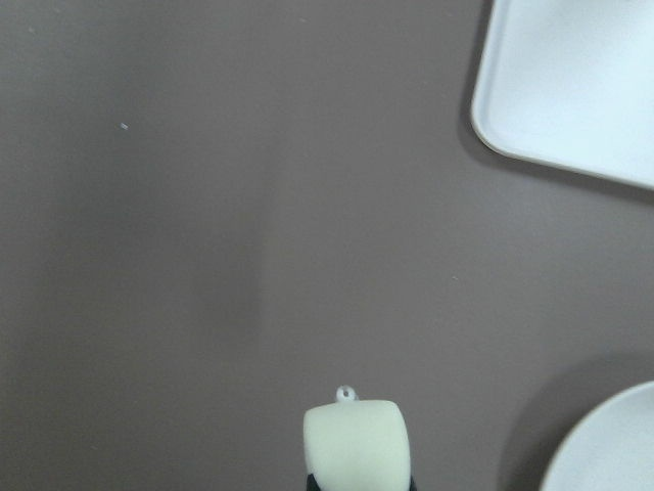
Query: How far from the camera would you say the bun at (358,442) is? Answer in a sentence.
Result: That's 5.1 inches.
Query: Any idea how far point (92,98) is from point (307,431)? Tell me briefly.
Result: Best guess: 12.9 inches.
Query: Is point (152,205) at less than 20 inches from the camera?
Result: yep
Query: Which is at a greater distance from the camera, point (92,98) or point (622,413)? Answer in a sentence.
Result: I'd go with point (92,98).
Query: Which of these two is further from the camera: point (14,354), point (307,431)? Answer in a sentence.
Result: Point (14,354) is further.
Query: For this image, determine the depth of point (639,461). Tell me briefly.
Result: 12.1 inches or so.
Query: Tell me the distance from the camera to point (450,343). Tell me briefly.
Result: Roughly 12.9 inches.
